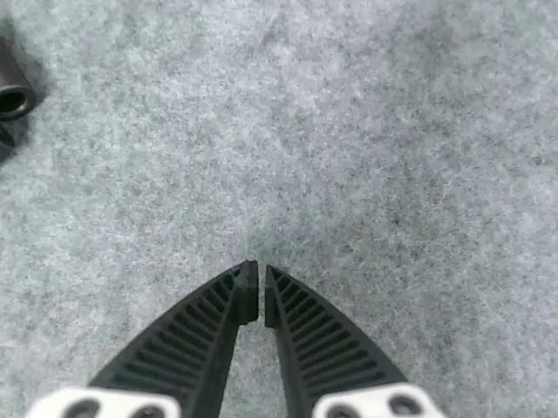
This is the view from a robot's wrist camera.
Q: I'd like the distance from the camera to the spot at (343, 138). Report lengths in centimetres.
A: Approximately 15 centimetres.
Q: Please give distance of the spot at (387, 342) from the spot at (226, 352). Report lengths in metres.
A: Just about 0.06 metres.
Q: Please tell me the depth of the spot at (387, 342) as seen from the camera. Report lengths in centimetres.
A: Estimated at 14 centimetres.
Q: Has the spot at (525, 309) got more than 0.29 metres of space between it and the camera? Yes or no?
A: No.
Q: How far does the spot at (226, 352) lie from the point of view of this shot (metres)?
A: Close to 0.10 metres.
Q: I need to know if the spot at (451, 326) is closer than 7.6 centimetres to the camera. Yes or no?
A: No.
